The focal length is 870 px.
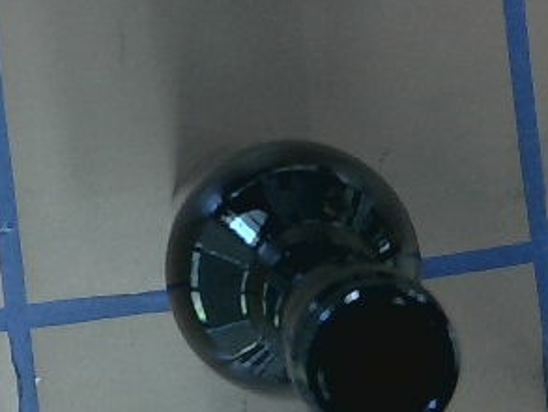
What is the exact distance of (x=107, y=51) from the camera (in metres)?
0.38

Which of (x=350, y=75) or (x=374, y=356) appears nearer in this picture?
(x=374, y=356)

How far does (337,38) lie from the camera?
1.275 ft

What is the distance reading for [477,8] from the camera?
0.40m

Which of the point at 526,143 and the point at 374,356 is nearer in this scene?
the point at 374,356

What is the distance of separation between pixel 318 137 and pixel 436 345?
25.0 centimetres

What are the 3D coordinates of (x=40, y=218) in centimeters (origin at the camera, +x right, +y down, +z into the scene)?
(-10.3, 0.5, 38.0)

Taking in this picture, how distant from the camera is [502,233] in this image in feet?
1.34

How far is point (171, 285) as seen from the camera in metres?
0.25

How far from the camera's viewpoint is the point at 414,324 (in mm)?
148

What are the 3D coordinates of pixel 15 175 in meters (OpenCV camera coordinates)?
(-0.114, -0.014, 0.377)

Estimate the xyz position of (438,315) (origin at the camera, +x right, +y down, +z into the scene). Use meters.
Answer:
(0.028, 0.018, 0.148)

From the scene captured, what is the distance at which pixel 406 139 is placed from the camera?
0.40 metres

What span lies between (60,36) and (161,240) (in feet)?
0.33

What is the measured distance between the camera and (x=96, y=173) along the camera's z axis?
381mm

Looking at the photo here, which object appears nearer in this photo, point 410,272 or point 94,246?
point 410,272

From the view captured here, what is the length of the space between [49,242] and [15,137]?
1.91 inches

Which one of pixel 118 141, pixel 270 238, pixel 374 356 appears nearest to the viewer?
pixel 374 356

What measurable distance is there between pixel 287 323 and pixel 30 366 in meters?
0.26

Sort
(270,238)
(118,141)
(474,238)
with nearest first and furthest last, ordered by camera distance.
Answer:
(270,238), (118,141), (474,238)

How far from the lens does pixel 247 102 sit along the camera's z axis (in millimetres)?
386

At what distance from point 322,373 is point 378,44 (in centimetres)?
26.8
